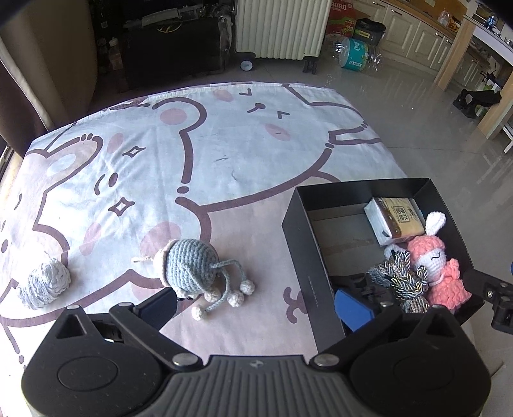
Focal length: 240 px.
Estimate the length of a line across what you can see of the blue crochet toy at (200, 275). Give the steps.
True span ~ 8.4 cm
Opposite edges: (167, 244), (234, 306)
Apparent span = sqrt((234 - 167)**2 + (306 - 244)**2) = 91 px
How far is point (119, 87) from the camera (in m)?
0.639
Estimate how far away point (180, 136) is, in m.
0.327
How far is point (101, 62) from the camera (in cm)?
59.0
